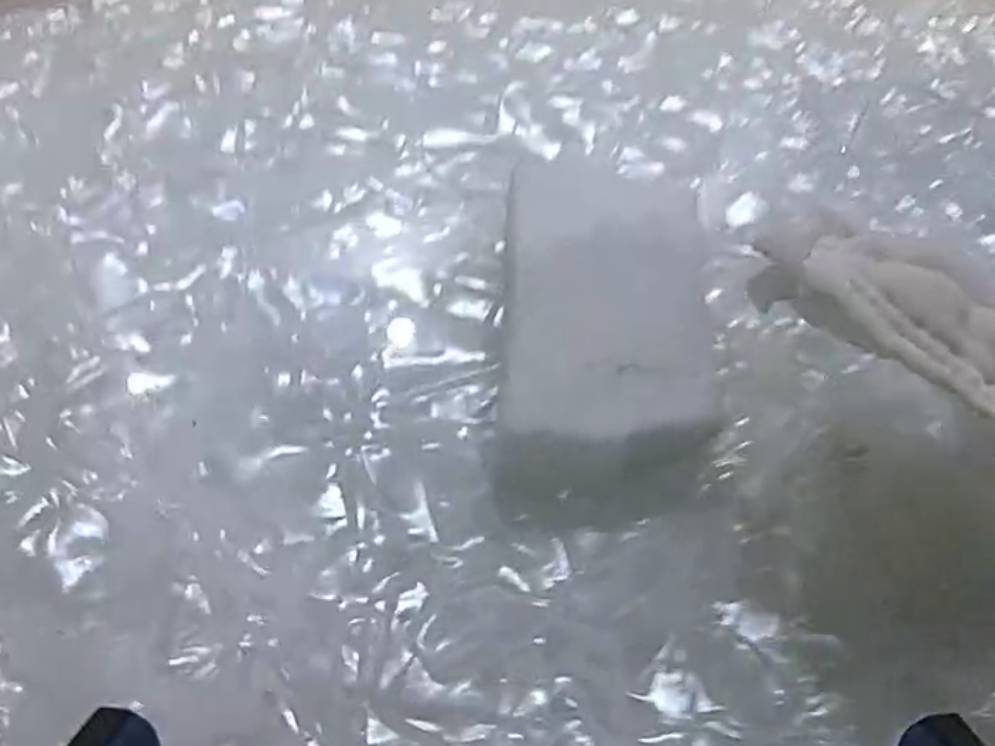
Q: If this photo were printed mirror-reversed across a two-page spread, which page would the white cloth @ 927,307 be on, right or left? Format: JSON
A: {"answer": "left"}
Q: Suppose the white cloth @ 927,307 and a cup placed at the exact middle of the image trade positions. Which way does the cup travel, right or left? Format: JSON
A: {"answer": "right"}
